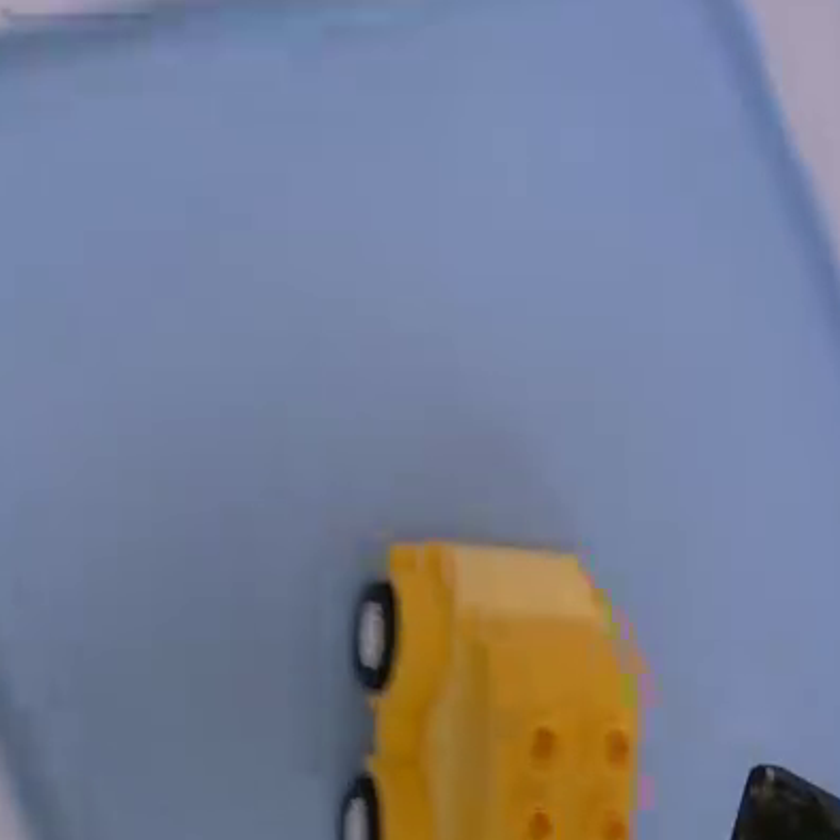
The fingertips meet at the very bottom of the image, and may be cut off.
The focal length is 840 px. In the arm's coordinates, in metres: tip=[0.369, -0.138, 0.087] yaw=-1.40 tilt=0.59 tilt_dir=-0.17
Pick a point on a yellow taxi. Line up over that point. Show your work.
Yellow taxi: pixel (493, 768)
Spot straight below the gripper: (229, 695)
Gap right in the image ≈ 0.049 m
Gap up in the image ≈ -0.010 m
Image right, in the arm's axes = (cos(yaw), sin(yaw)) = (cos(-1.40), sin(-1.40)) = (0.170, -0.985)
Image up, in the arm's axes = (-sin(yaw), cos(yaw)) = (0.985, 0.170)
Move = gap right · image right + gap up · image up = 0.049 · (0.170, -0.985) + (-0.010) · (0.985, 0.170) = (-0.002, -0.050) m
Goal = tip + move = (0.369, -0.138) + (-0.002, -0.050) = (0.367, -0.188) m
Distance to move = √((-0.002)² + (-0.050)²) = 0.050 m
Lined up before the move (within 0.02 m)? 0.050 ≥ 0.02, so no
